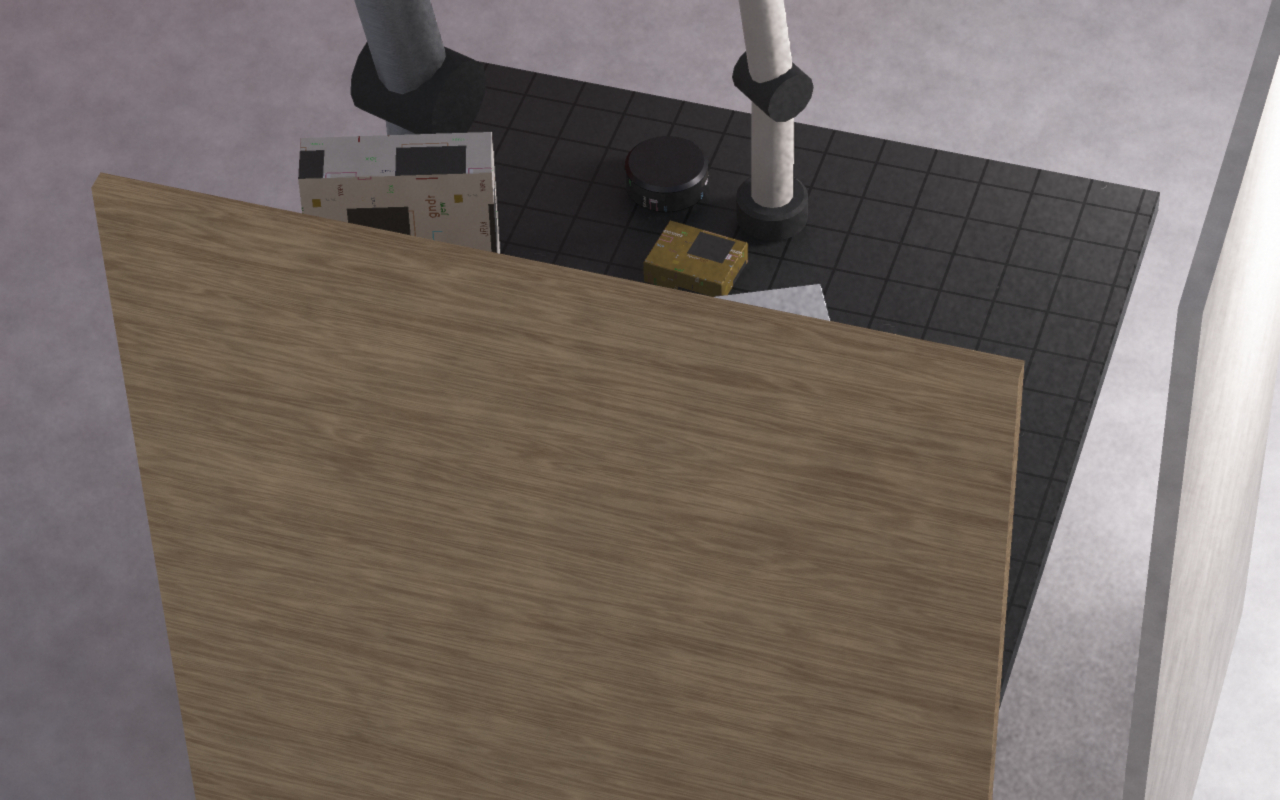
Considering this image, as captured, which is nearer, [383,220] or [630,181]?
[383,220]

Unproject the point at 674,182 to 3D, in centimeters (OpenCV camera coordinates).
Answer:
(3.5, -22.0, 382.5)

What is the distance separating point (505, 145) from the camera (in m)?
3.921

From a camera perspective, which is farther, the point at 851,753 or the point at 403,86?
the point at 403,86

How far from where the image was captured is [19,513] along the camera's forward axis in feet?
14.492

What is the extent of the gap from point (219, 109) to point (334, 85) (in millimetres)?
153

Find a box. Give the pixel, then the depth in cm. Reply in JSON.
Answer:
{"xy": [695, 261], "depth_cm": 375.5}

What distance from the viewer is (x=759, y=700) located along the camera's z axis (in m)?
3.394

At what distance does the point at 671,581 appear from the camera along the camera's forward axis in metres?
3.314

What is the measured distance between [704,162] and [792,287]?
21.4cm

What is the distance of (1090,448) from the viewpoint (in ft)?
14.608

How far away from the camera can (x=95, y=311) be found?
15.250ft

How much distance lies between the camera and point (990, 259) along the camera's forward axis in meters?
3.788

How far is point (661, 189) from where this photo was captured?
3.821m

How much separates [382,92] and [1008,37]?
4.919 ft

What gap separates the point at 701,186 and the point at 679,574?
651mm

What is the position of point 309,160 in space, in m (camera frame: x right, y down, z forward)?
(-0.302, -0.219, 3.467)
